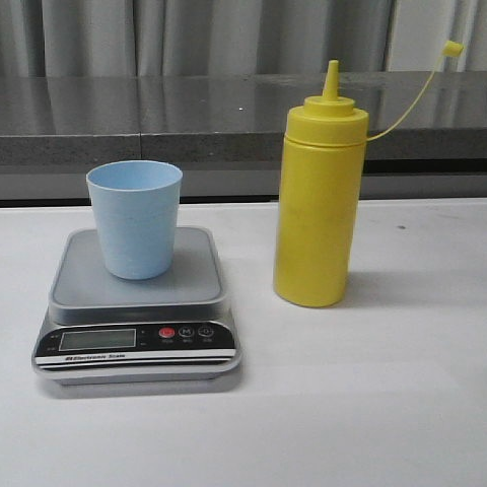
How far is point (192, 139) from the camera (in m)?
0.630
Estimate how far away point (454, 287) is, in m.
0.460
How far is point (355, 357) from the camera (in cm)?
37.4
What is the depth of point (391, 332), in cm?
40.1
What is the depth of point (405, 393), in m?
0.338
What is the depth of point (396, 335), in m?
0.396
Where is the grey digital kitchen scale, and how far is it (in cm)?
(101, 327), 37.7 cm
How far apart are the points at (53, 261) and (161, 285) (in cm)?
16.2
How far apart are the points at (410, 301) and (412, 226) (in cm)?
18.0
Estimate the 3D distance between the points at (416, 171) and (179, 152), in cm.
33.6
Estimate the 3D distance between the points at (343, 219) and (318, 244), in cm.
2.8
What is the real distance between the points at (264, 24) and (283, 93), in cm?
18.9
